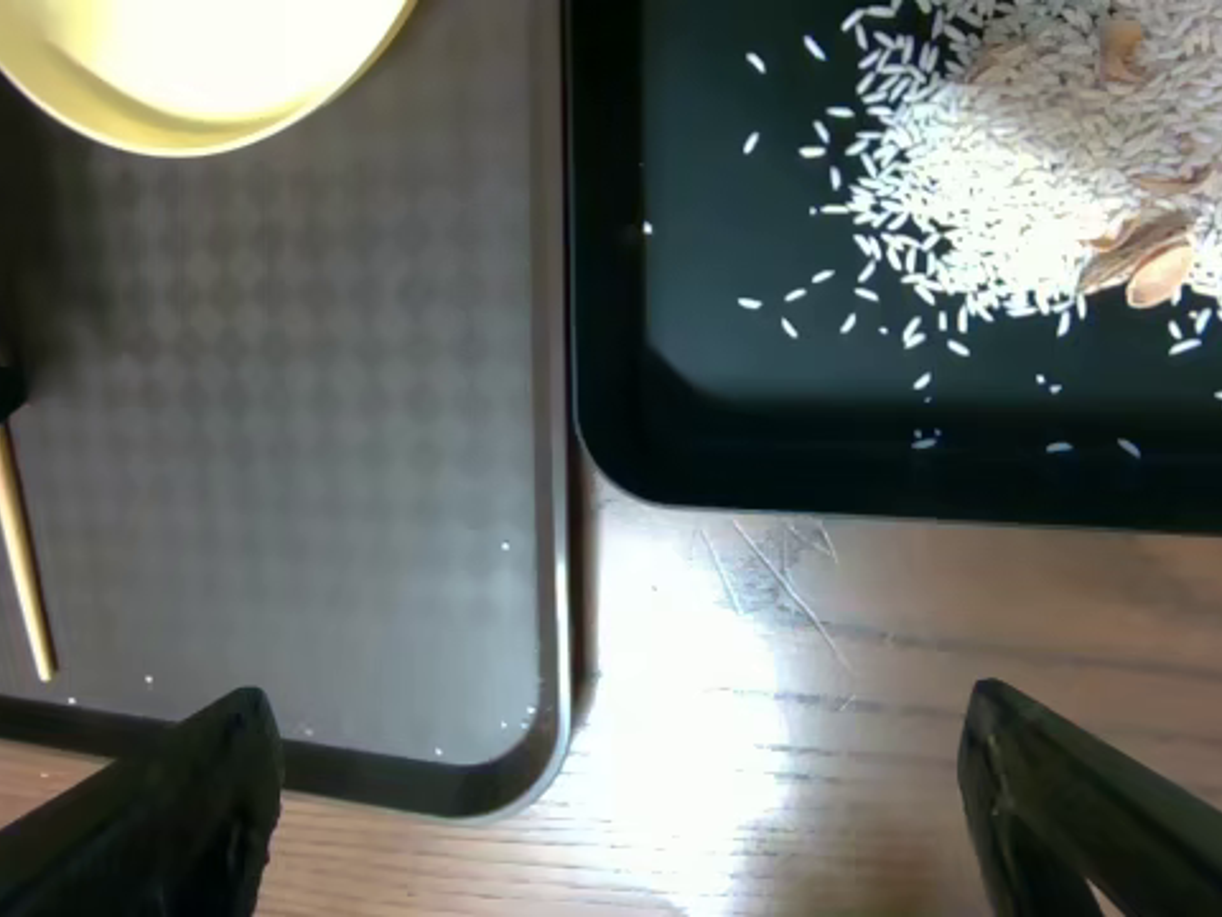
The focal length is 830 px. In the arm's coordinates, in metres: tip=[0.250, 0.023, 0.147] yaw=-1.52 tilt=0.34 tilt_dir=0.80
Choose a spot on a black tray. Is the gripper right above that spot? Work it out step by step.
Black tray: at (739, 419)
Where the gripper would land: (719, 508)
Error right in the picture ≈ 0.001 m
Error up in the picture ≈ 0.019 m
Picture right, in the arm's axes = (cos(yaw), sin(yaw)) = (cos(-1.52), sin(-1.52)) = (0.051, -0.999)
Picture up, in the arm's axes = (-sin(yaw), cos(yaw)) = (0.999, 0.051)
Move = error right * picture right + error up * picture up = 0.001 * (0.051, -0.999) + 0.019 * (0.999, 0.051) = (0.019, 0.000) m
Target = tip + move = (0.250, 0.023) + (0.019, 0.000) = (0.269, 0.023) m
Length of the move = sqrt(0.019^2 + 0.000^2) = 0.019 m
Lined up (within 0.02 m)? 0.019 < 0.02, so yes
